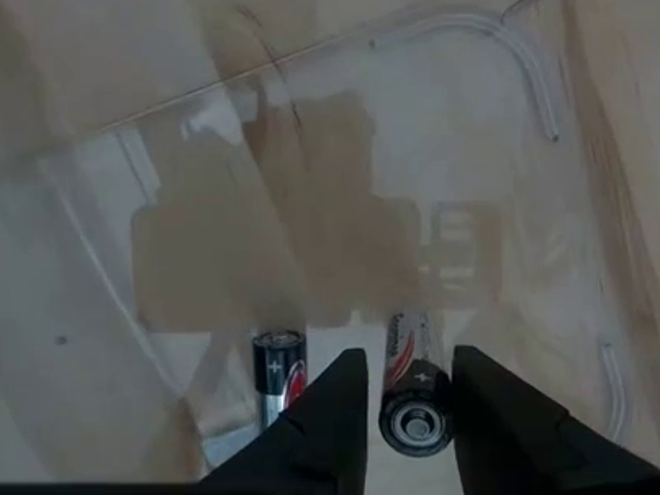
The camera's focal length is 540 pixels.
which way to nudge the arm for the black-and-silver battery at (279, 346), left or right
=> left
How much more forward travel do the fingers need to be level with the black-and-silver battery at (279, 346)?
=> 32mm
